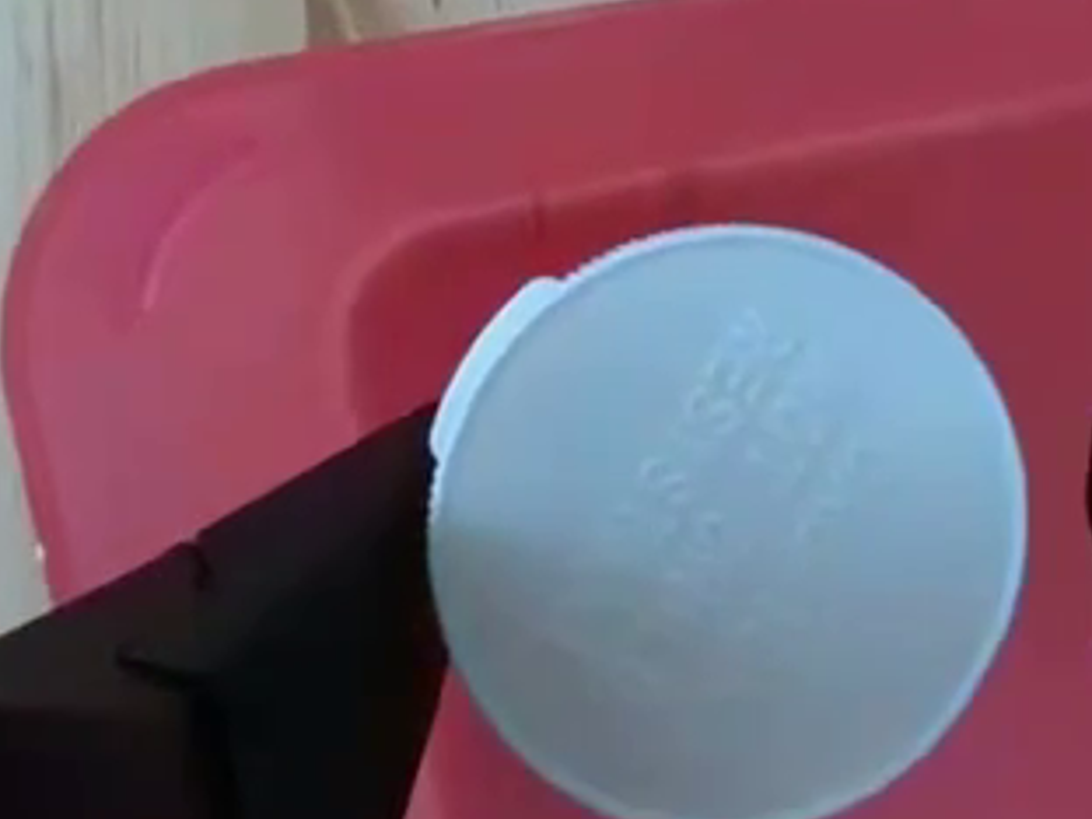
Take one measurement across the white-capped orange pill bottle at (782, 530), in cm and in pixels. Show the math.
Real size ~ 4.5 cm
Edge pixels: (428, 530), (1027, 530)
Size in the image = 1027 - 428 = 599 px
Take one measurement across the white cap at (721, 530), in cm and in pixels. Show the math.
Real size ~ 4.5 cm
Edge pixels: (428, 530), (1027, 530)
Size in the image = 1027 - 428 = 599 px
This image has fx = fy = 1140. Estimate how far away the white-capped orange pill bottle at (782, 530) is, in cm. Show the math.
Depth = focal length * real size / size in the image = 1140 * 4.5 / 599 = 8.6 cm
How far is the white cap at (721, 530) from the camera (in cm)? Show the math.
Depth = focal length * real size / size in the image = 1140 * 4.5 / 599 = 8.6 cm
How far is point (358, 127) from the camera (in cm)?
14.6
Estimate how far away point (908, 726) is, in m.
0.086
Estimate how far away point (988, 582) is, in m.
0.087
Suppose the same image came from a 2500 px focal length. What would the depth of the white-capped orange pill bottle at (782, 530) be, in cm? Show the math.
Depth = focal length * real size / size in the image = 2500 * 4.5 / 599 = 18.8 cm
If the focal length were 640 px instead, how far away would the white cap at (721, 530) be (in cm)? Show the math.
Depth = focal length * real size / size in the image = 640 * 4.5 / 599 = 4.8 cm
